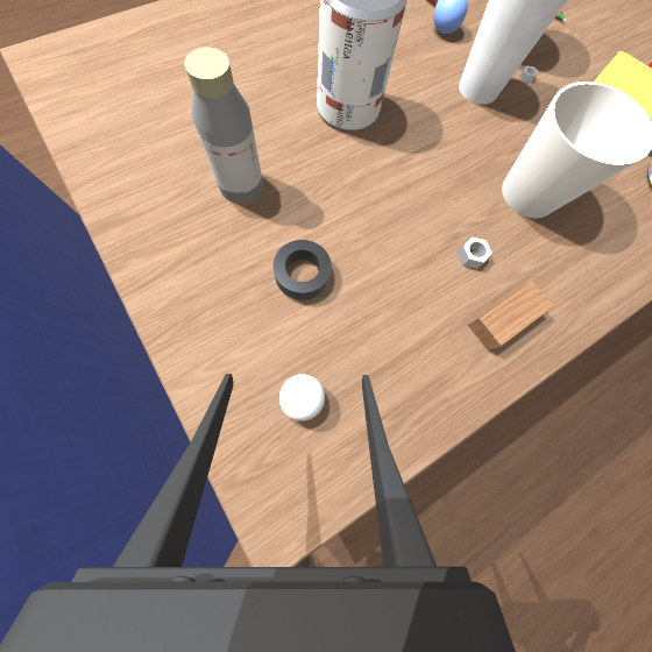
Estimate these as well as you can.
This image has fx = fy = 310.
Tell me the distance from the viewpoint to the nut at pixel (x=477, y=248). (Unit: cm)
The z-distance from the camera to the nut at pixel (x=477, y=248) is 31.8 cm.
Estimate the distance between the camera and the spot at pixel (x=550, y=285). (Unit: cm)
Looking through the camera, the spot at pixel (x=550, y=285) is about 31.7 cm away.
What's the range from the camera to the ball at pixel (x=302, y=397)? (Unit: cm)
The camera sees the ball at pixel (x=302, y=397) at a depth of 23.6 cm.
